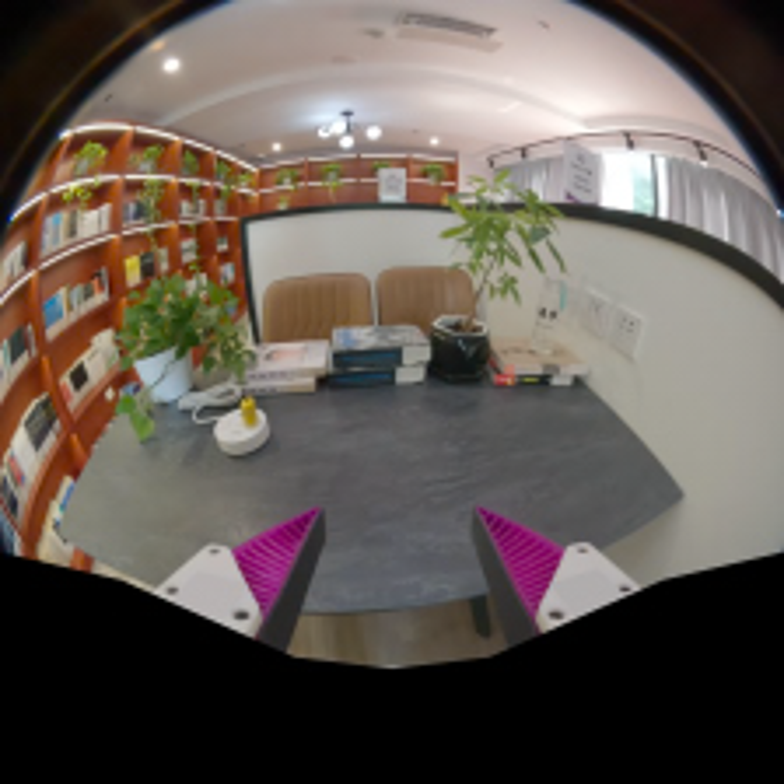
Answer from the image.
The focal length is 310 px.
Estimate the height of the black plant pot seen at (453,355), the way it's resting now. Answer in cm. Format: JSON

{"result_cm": 11.1}

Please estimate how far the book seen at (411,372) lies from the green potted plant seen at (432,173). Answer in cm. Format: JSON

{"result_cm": 473.6}

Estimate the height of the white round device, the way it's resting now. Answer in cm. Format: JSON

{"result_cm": 3.2}

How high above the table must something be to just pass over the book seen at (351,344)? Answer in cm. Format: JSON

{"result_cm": 8.4}

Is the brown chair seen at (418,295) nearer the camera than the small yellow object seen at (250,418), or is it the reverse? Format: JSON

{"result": "small yellow object"}

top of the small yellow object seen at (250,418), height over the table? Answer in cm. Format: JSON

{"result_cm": 6.9}

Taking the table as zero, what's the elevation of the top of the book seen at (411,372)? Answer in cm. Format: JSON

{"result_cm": 3.3}

